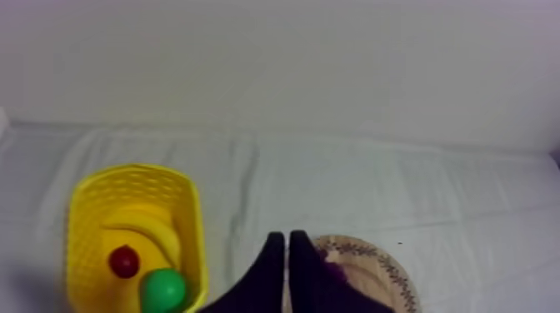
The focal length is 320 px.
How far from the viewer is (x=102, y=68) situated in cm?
49.6

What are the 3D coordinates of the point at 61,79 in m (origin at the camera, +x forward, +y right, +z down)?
(0.494, -0.413, -0.151)

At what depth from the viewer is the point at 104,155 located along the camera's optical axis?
578mm

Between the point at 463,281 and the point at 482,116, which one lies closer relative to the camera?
the point at 463,281

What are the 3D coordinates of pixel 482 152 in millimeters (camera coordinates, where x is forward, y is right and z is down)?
(759, 558, -18)

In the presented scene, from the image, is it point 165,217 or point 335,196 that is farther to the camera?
point 335,196

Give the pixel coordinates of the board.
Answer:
(378, 265)

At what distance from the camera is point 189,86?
0.56 m

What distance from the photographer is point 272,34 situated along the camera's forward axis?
495mm

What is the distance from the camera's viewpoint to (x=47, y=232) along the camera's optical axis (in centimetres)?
46.1

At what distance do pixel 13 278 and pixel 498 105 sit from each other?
3.620ft

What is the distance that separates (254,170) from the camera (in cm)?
62.7

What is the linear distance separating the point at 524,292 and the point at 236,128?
2.459ft

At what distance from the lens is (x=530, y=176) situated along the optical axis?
0.75 metres

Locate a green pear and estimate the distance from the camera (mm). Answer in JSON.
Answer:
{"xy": [162, 290], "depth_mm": 388}

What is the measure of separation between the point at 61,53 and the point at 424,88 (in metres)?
0.71

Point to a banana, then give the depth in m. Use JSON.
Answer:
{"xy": [153, 231], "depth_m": 0.496}

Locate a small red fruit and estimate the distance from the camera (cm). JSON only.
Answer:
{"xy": [124, 261], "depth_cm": 42.9}

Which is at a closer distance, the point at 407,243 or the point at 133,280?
the point at 133,280

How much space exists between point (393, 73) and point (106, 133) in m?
0.59

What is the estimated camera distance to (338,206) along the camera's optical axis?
24.02 inches

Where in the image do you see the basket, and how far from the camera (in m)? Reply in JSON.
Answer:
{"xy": [133, 172], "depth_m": 0.451}
